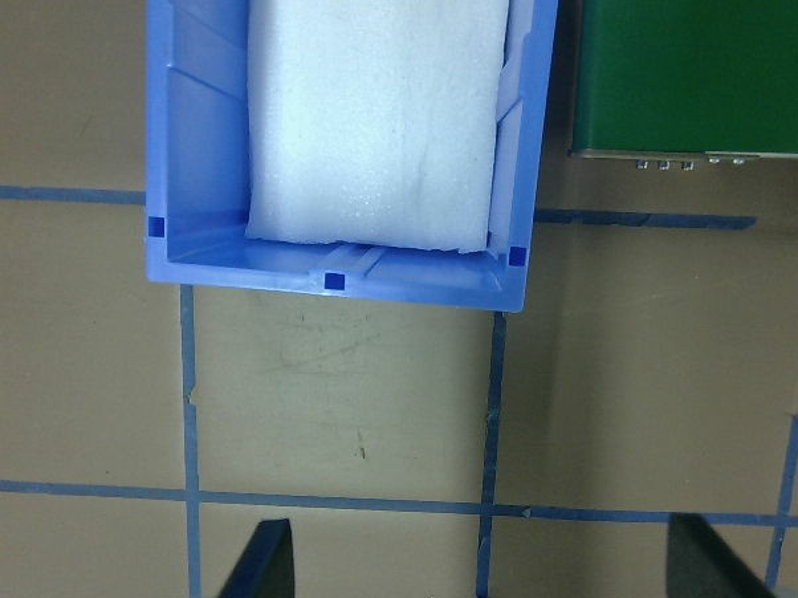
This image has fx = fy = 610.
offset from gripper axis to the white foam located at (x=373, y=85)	5.0cm to the left, then 17.8cm up.
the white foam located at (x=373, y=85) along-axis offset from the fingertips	26.4cm.
